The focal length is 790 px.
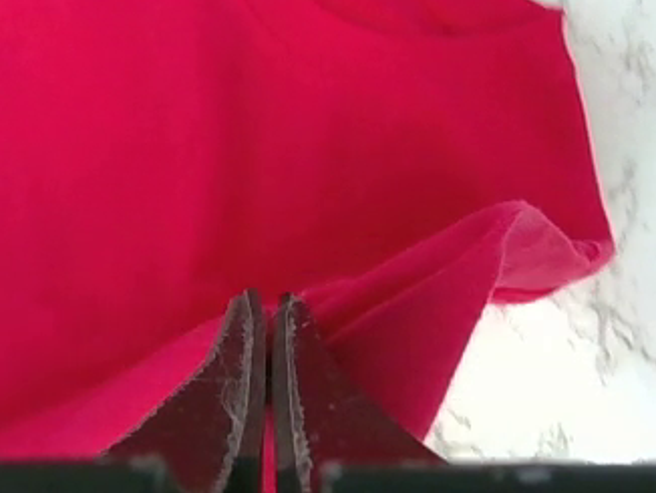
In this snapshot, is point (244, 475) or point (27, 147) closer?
point (244, 475)

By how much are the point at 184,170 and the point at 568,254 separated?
0.149 metres

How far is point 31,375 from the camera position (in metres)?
0.322

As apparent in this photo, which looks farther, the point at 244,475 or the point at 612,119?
the point at 612,119

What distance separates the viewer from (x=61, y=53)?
321 millimetres

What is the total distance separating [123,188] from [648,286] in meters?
0.207

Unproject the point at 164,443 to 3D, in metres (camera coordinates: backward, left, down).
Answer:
(-0.082, 0.017, 0.021)

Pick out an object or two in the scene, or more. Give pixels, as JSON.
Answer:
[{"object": "sleeve", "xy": [528, 248]}]

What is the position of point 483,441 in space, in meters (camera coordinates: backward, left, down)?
(-0.306, -0.059, 0.074)

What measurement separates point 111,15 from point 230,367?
0.251 meters

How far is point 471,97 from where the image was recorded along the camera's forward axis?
29.8 centimetres

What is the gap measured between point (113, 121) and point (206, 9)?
6.0 centimetres

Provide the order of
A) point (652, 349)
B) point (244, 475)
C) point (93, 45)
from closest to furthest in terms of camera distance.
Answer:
point (244, 475) < point (652, 349) < point (93, 45)

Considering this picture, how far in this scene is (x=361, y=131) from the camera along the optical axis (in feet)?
1.000

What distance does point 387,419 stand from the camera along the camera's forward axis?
0.298 feet

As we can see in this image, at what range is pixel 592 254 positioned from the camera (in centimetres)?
29.2

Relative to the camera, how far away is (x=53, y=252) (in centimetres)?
32.2

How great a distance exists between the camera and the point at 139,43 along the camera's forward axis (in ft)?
1.040
